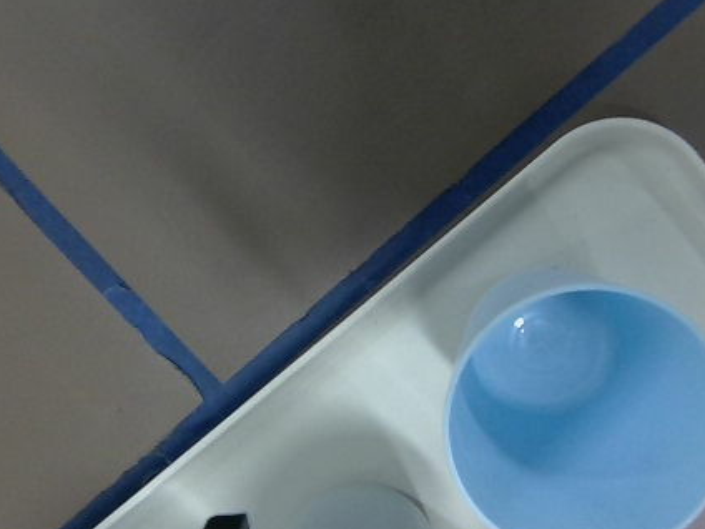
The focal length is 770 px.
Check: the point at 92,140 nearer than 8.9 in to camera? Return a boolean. False
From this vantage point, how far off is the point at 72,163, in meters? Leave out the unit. 0.287
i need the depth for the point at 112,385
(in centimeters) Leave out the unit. 29.9
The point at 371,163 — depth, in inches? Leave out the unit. 11.0
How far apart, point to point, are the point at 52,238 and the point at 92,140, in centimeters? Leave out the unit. 3.9
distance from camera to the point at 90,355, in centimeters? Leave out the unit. 29.8
